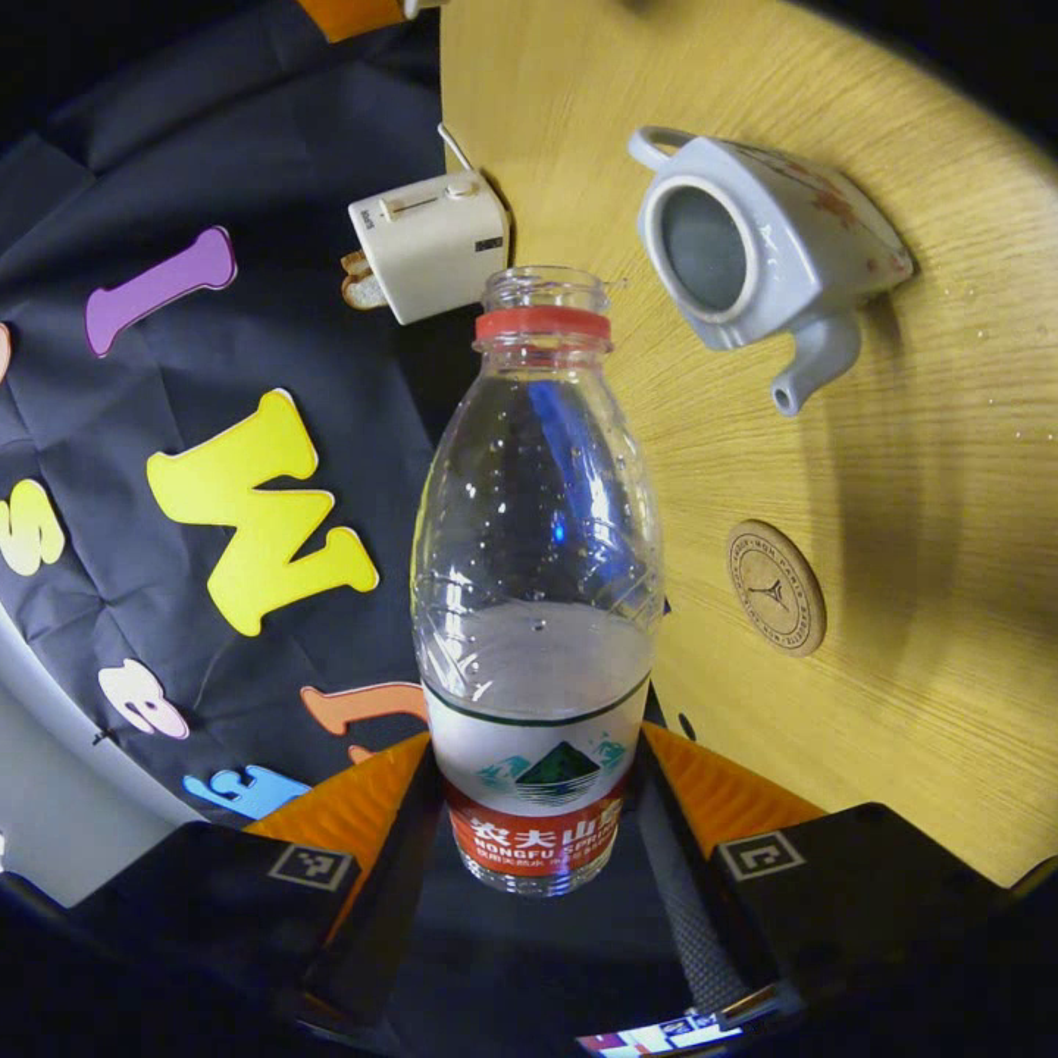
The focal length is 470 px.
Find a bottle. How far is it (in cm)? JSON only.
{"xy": [537, 553], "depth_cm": 9.0}
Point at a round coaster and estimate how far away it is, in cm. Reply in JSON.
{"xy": [772, 578], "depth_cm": 30.9}
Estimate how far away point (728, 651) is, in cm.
44.5
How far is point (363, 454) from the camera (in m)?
0.596
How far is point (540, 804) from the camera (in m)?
0.099
